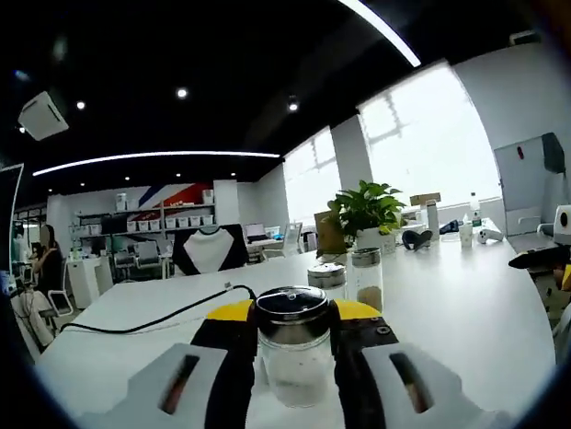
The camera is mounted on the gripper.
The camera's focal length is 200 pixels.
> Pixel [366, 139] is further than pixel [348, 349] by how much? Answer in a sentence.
My estimate is 2.48 m.
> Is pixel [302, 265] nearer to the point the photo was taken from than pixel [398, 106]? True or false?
true
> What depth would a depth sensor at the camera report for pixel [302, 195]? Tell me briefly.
Roughly 4.03 m.
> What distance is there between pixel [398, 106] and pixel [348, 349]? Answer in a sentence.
It's about 2.90 m.
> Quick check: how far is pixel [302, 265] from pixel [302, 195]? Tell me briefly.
Somewhere around 3.21 m.
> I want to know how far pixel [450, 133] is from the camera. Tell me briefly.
Looks like 1.47 m.
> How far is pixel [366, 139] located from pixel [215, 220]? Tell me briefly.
roughly 3.98 m
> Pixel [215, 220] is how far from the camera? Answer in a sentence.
It's about 4.81 m away.
